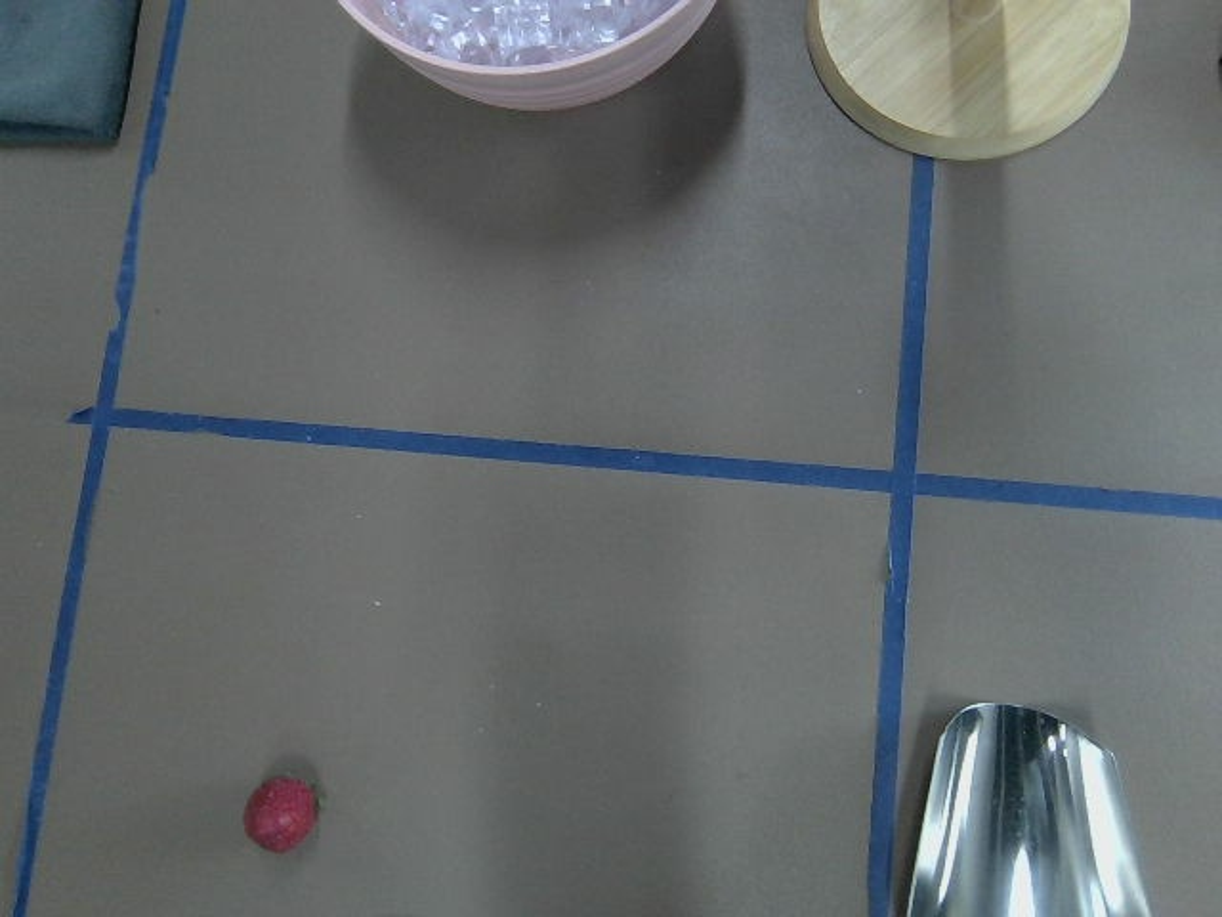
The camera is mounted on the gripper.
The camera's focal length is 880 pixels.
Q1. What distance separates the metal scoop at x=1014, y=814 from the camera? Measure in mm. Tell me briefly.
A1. In camera coordinates, the metal scoop at x=1014, y=814 has a depth of 367 millimetres.

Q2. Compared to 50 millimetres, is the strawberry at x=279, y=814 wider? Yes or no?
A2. No.

